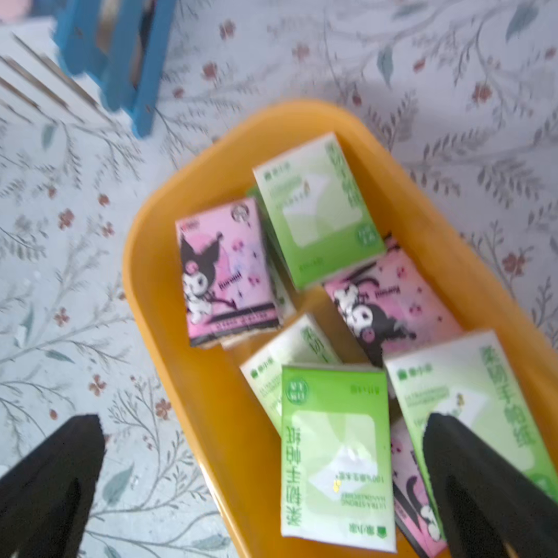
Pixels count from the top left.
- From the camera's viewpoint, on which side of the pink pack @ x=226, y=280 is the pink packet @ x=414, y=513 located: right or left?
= right
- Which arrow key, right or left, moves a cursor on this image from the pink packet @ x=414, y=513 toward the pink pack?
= left
